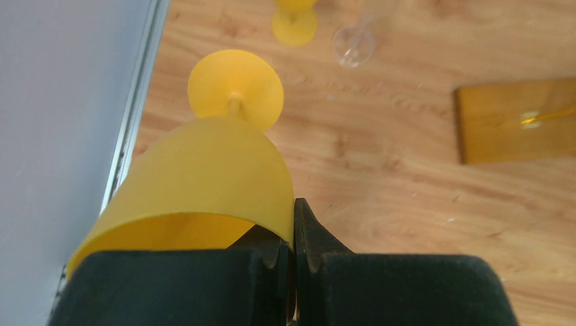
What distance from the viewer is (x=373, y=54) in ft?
1.527

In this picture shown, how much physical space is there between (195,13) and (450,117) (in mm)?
438

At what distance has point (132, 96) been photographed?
0.478 meters

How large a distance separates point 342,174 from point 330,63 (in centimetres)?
17.8

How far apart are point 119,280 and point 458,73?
1.777 ft

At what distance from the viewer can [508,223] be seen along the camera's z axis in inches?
18.11

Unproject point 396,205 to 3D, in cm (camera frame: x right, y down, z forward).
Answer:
(16.2, 6.2, 46.1)

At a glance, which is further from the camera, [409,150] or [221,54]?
[409,150]

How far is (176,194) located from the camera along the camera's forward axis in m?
0.082

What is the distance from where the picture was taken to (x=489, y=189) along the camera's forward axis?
0.461 meters

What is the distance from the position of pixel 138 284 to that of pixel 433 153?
0.494 metres

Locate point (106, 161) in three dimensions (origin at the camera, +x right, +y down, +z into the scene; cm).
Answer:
(-31.5, -0.7, 49.0)

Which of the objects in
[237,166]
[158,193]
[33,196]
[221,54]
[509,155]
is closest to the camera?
[158,193]

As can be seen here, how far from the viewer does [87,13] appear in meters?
0.380

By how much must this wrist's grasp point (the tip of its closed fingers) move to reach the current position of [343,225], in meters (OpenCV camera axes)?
(0.079, 0.074, 0.311)

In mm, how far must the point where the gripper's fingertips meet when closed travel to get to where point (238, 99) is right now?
106

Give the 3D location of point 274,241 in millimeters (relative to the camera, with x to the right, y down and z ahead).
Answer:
(-6, 23, 89)

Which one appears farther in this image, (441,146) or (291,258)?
(441,146)

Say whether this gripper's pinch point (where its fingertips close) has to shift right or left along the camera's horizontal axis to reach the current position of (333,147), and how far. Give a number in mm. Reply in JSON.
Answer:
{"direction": "right", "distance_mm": 65}

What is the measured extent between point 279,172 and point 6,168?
0.374m

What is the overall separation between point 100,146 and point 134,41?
18.1cm

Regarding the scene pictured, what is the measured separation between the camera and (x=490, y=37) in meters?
0.465

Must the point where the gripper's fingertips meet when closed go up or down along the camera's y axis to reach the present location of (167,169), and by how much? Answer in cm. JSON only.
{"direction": "up", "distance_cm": 1.7}

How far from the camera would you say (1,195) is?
1.077ft

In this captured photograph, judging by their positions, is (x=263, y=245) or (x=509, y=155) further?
(x=509, y=155)

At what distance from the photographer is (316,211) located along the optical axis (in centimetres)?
46.1

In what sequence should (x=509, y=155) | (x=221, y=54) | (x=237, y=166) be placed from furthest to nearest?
(x=509, y=155)
(x=221, y=54)
(x=237, y=166)
